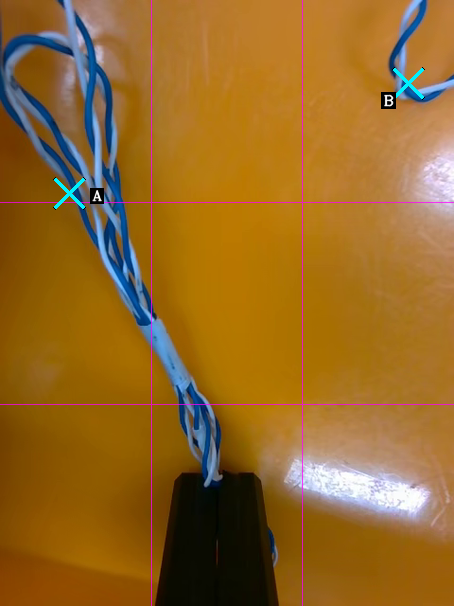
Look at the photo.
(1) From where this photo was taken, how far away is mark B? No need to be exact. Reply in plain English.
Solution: Mark B sits 72 mm from the camera.
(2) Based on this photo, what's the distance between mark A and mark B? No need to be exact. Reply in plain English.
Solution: The real-world distance between mark A and mark B is approximately 72 mm.
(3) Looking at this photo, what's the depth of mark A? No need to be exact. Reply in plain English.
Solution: The z-distance from the camera to mark A is 79 mm.
